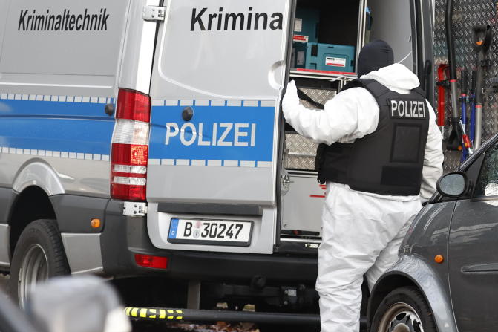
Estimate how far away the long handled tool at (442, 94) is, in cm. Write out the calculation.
Opposite edges: (442, 62), (441, 126)
Real span across the line of sight ≈ 40.0 cm
Apparent span = √((442 - 441)² + (126 - 62)²) = 64 px
Focal length ≈ 2510 px
Distance from the camera = focal length × real span / apparent span = 2510 × 40.0 / 64 = 1568.8 cm
